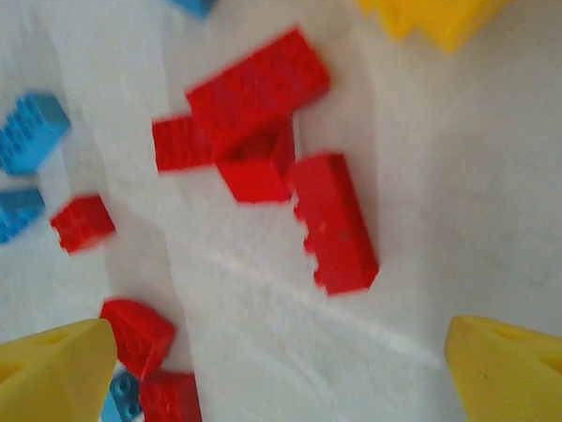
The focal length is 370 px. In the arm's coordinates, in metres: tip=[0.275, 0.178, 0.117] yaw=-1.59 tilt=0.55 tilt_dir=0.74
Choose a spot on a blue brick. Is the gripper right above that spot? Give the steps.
Blue brick: pixel (122, 407)
Where the gripper would land: (346, 266)
Error right in the picture ≈ -0.147 m
Error up in the picture ≈ -0.108 m
Picture right, in the arm's axes = (cos(yaw), sin(yaw)) = (cos(-1.59), sin(-1.59)) = (-0.019, -1.000)
Picture up, in the arm's axes = (-sin(yaw), cos(yaw)) = (1.000, -0.019)
Move = error right · picture right + error up · picture up = -0.147 · (-0.019, -1.000) + (-0.108) · (1.000, -0.019) = (-0.105, 0.149) m
Goal = tip + move = (0.275, 0.178) + (-0.105, 0.149) = (0.170, 0.327) m
Length of the move = √((-0.105)² + 0.149²) = 0.182 m
Lined up (within 0.02 m)? 0.182 ≥ 0.02, so no
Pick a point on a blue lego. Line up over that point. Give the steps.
Blue lego: pixel (37, 125)
Where the gripper would land: (346, 266)
Error right in the picture ≈ -0.220 m
Error up in the picture ≈ 0.078 m
Picture right, in the arm's axes = (cos(yaw), sin(yaw)) = (cos(-1.59), sin(-1.59)) = (-0.019, -1.000)
Picture up, in the arm's axes = (-sin(yaw), cos(yaw)) = (1.000, -0.019)
Move = error right · picture right + error up · picture up = -0.220 · (-0.019, -1.000) + 0.078 · (1.000, -0.019) = (0.082, 0.219) m
Goal = tip + move = (0.275, 0.178) + (0.082, 0.219) = (0.357, 0.397) m
Length of the move = √(0.082² + 0.219²) = 0.234 m
Lined up before the move (within 0.02 m)? 0.234 ≥ 0.02, so no
